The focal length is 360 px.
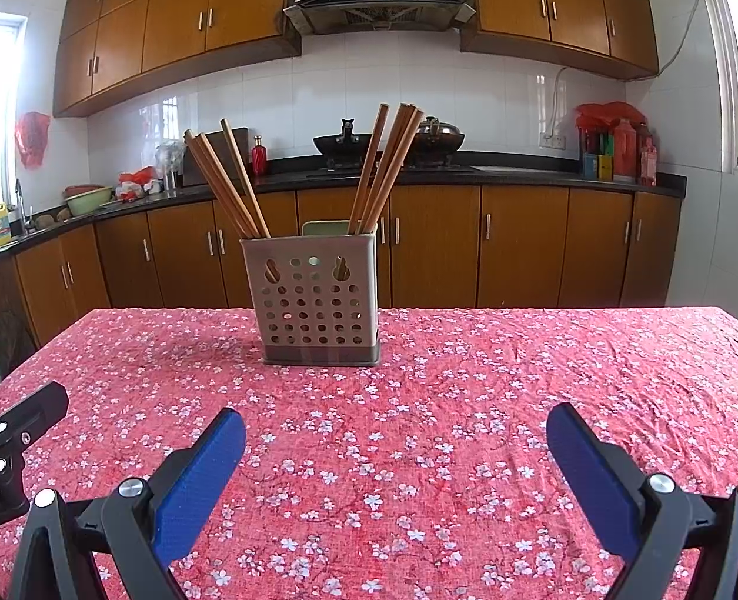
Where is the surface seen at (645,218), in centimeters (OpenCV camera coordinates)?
(134.2, -40.9, 136.3)

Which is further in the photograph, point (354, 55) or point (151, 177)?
point (151, 177)

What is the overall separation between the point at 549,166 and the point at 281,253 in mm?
2016

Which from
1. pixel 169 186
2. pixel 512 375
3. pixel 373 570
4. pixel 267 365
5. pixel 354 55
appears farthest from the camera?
pixel 169 186

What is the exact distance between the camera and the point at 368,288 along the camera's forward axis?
0.35 meters

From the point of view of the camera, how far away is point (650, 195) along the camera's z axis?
132.0cm

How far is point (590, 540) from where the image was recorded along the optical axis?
0.529 feet

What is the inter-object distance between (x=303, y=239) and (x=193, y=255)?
55.40 inches

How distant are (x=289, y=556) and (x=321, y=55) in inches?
83.76

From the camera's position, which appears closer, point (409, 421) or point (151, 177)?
point (409, 421)

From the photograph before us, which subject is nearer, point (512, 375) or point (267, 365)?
point (512, 375)

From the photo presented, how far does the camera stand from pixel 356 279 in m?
0.34

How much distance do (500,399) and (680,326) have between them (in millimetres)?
374

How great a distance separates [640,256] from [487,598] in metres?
1.87

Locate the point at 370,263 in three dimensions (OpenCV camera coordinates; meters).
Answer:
(0.002, -0.034, 0.338)

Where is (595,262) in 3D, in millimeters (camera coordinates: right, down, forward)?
(1064, -182, 1471)

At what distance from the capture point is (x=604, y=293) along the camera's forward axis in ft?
5.02

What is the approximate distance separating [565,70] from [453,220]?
1.33 m

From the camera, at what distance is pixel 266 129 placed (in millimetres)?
1825

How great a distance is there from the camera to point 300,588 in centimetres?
15.7

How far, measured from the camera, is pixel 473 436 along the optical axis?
0.27 metres

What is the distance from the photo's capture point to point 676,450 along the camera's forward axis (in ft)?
0.68

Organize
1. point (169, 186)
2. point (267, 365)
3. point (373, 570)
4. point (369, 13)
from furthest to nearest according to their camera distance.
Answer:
point (169, 186), point (369, 13), point (267, 365), point (373, 570)
